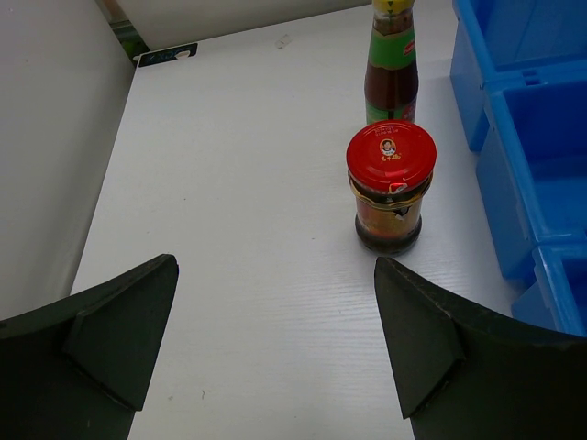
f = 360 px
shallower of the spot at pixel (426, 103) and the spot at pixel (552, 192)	the spot at pixel (552, 192)
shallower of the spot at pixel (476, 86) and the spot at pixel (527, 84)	the spot at pixel (527, 84)
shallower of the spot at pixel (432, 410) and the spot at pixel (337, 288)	the spot at pixel (432, 410)
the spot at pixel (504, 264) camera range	0.327 m
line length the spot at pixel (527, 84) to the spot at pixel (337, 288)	0.250 m
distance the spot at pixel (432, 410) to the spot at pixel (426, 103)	0.439 m
